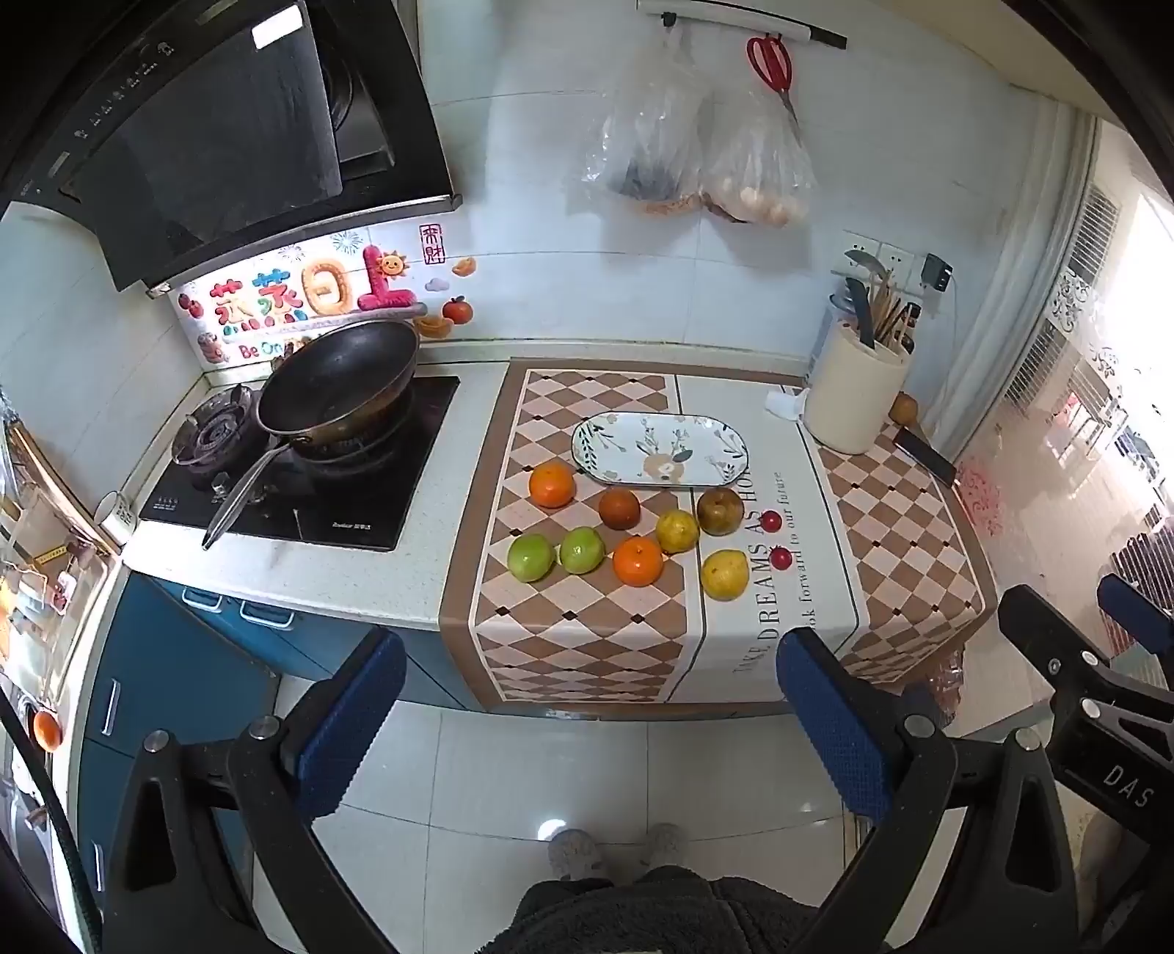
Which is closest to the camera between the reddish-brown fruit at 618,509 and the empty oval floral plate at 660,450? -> The reddish-brown fruit.
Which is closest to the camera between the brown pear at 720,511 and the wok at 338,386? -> The brown pear.
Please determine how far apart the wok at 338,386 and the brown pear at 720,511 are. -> 68.9 cm.
